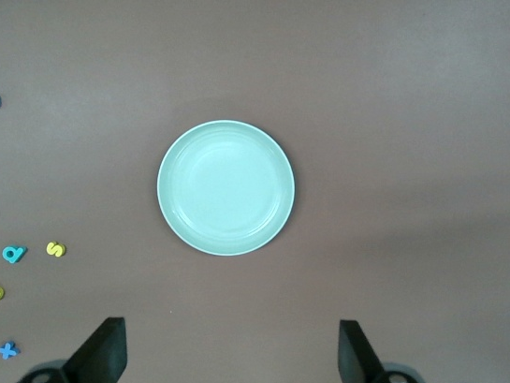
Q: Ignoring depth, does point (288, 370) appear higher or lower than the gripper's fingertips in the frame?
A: lower
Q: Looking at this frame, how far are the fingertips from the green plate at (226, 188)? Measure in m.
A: 0.391
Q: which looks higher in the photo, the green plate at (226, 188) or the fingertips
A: the green plate at (226, 188)
